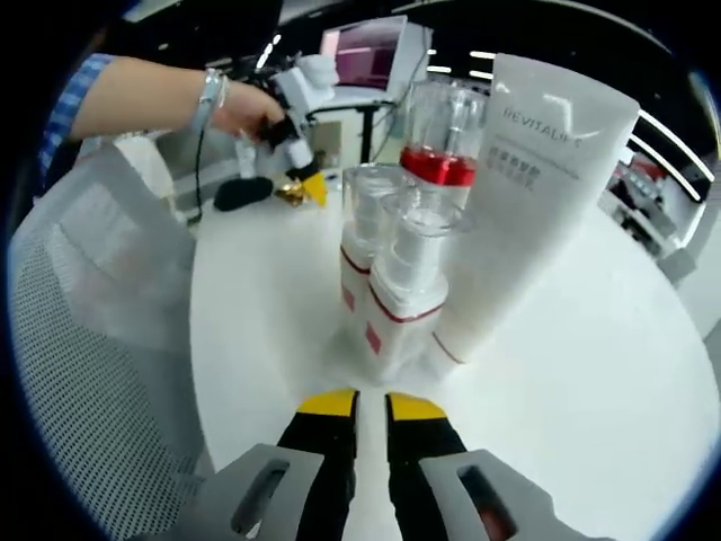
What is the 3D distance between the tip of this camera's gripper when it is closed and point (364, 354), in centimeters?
3.2

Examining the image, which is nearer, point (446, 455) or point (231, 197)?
point (446, 455)

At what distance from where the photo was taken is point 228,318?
0.177 metres

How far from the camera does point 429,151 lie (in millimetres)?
101

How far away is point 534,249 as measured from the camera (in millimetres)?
73

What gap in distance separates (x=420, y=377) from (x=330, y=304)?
94 millimetres

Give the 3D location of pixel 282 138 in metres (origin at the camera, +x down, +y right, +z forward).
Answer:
(-0.172, -0.111, 0.232)

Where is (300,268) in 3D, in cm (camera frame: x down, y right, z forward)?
(-1.3, -7.3, 22.5)

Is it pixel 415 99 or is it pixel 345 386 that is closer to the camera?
pixel 415 99

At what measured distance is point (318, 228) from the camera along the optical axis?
0.273m

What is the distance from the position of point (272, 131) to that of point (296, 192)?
0.374ft

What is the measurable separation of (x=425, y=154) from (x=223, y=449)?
0.212 metres

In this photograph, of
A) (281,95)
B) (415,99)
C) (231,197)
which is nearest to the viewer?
(415,99)

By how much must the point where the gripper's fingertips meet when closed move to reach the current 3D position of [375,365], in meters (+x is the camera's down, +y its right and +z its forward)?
(-0.006, -0.011, 0.008)

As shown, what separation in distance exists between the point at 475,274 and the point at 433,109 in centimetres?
8.1

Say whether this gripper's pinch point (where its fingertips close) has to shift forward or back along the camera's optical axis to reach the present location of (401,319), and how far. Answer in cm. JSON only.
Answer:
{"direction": "back", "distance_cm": 3.5}

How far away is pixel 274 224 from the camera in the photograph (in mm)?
275

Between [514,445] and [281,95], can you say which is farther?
[281,95]

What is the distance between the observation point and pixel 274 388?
14.3cm

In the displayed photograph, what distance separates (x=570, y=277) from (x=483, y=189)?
0.295 m

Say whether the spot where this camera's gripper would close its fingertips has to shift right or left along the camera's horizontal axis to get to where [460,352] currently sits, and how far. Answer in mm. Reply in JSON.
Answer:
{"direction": "right", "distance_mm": 38}

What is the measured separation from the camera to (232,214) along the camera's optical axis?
0.290 metres

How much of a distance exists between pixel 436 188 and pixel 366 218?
0.118ft

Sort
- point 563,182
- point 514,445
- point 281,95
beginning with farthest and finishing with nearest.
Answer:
point 281,95
point 514,445
point 563,182

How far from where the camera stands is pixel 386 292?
9.1 centimetres

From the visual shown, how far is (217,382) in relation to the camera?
0.451ft

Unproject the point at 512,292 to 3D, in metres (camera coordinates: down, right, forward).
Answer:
(0.004, 0.057, 0.088)
